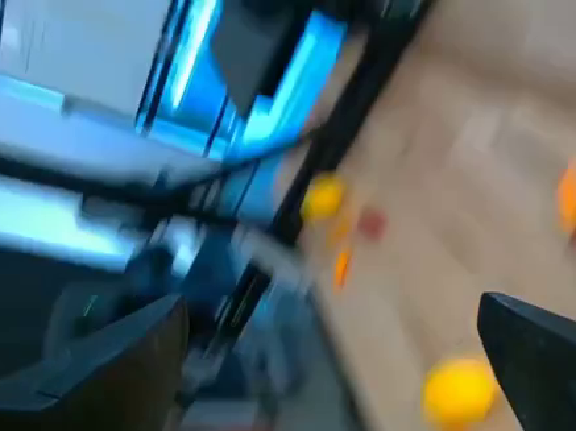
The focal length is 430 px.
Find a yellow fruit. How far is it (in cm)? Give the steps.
Pixel: (459, 390)
Endpoints: (423, 395), (494, 395)
Size in the image = 494 - 423 = 71 px
Real size ≈ 5.8 cm
Distance = focal length × real size / size in the image = 430 × 5.8 / 71 = 35.1 cm
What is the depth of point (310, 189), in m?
0.703
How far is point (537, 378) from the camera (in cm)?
8.5
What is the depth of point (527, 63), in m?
0.410
